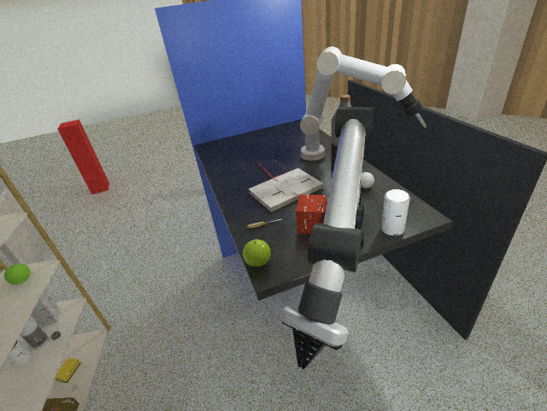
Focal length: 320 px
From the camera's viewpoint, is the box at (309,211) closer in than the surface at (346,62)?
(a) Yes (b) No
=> a
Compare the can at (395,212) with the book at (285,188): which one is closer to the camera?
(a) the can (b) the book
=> a
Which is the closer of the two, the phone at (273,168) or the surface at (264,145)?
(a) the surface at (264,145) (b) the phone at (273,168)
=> b
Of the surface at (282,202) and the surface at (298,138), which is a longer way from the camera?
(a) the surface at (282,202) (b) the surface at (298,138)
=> b
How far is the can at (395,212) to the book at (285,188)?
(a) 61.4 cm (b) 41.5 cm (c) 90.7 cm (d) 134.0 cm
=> b
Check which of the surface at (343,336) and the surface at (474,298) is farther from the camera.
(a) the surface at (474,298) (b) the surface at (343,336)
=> a
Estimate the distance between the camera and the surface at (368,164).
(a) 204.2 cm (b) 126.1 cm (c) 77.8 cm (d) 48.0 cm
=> b
